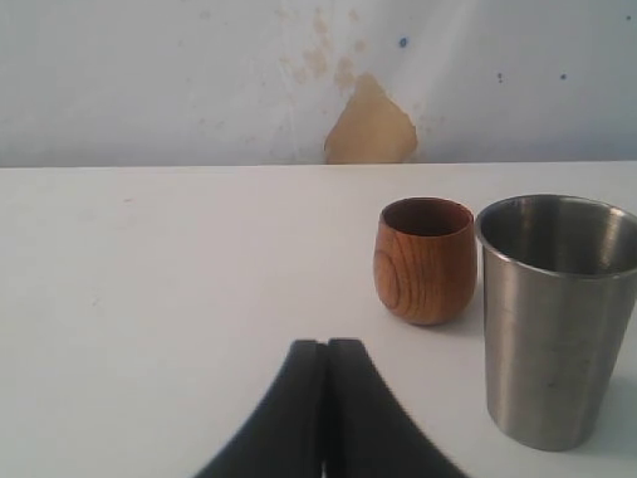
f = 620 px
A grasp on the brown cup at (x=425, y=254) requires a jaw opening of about 68mm.
